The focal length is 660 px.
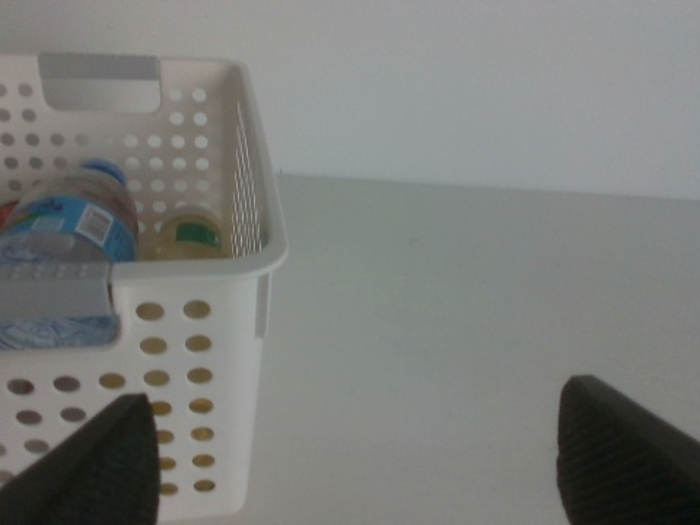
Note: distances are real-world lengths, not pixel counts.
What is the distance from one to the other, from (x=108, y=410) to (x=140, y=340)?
137 mm

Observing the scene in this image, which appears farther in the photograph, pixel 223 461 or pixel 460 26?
pixel 460 26

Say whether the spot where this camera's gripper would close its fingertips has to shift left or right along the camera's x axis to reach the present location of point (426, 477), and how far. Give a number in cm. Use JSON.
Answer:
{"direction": "right", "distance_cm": 3.3}

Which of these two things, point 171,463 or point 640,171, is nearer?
point 171,463

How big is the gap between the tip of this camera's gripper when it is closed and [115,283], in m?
0.128

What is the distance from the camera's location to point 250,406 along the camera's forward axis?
26.6 centimetres

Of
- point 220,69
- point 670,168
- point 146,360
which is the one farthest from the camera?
point 670,168

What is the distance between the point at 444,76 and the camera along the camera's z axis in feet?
1.915

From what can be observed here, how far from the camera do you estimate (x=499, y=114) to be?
60.2 cm

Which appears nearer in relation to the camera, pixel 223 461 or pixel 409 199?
pixel 223 461

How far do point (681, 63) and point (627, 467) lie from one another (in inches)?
22.84

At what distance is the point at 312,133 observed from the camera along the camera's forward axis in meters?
0.614

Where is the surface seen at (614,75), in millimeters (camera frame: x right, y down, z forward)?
(232, -165, 582)

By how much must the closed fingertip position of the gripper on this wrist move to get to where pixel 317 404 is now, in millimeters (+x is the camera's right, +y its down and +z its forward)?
(-22, 48, 239)

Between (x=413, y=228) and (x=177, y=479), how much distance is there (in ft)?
1.053

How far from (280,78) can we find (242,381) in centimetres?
39.1

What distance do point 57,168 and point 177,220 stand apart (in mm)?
96

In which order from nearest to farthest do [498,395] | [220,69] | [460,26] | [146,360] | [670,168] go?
[146,360] < [498,395] < [220,69] < [460,26] < [670,168]

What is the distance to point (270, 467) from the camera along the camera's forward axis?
0.319 m

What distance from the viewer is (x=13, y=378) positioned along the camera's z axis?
24.1 cm

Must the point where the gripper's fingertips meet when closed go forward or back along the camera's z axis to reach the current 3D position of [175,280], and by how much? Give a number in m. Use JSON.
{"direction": "forward", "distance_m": 0.102}

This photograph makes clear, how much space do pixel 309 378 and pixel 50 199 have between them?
0.546 ft

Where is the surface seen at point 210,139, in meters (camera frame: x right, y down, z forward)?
(-0.093, -0.083, 0.443)

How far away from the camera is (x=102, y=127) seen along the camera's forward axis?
43.6 cm

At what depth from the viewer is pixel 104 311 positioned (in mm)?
220

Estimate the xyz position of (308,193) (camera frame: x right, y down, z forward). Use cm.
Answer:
(-3.8, -6.3, 60.1)

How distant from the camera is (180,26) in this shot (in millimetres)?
560
